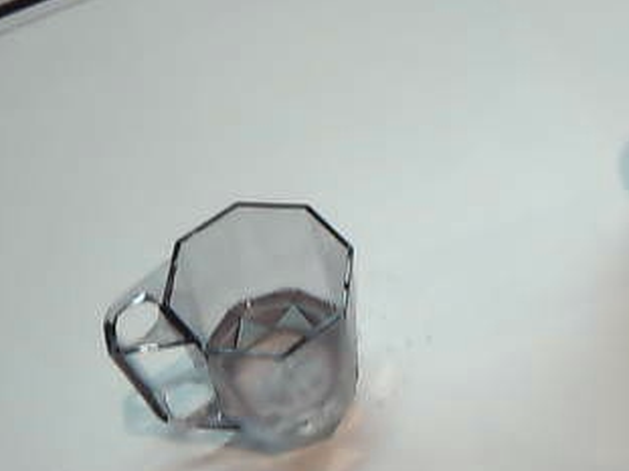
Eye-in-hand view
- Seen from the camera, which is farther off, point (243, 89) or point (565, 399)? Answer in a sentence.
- Of the pair point (243, 89) and point (565, 399), the one farther out is point (243, 89).
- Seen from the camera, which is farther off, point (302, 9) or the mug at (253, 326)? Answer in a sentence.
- Of the pair point (302, 9) and the mug at (253, 326), the one farther out is point (302, 9).
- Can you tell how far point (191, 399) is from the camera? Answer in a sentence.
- The z-distance from the camera to point (191, 399) is 452 mm.
